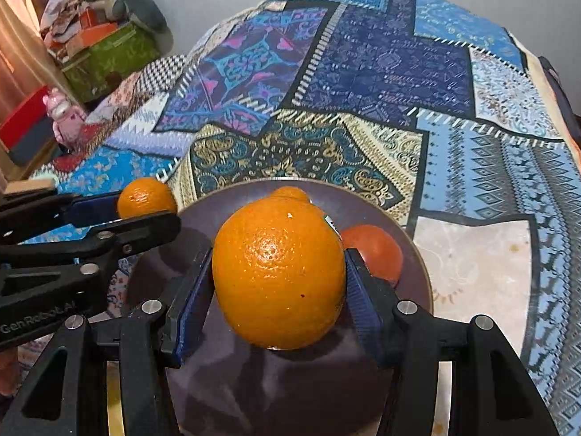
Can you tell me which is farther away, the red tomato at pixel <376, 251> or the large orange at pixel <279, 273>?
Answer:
The red tomato.
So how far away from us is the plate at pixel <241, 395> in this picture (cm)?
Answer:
12 cm.
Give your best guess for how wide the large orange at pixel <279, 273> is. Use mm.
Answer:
52 mm.
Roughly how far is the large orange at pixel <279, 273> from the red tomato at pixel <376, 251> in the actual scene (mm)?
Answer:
71 mm.
